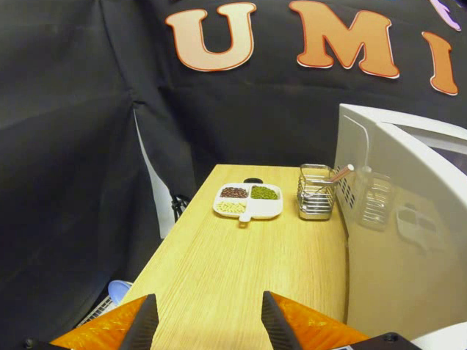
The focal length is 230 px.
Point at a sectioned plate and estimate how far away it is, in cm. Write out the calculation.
Location: (263, 208)
Edges: (214, 199), (282, 202)
Apparent size = sqrt((282 - 214)**2 + (202 - 199)**2) = 68 px
Real size ~ 17.2 cm
Depth = focal length * real size / apparent size = 230 * 17.2 / 68 = 58.2 cm
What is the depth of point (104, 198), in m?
0.858
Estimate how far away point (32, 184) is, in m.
0.541
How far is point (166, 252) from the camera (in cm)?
44.7
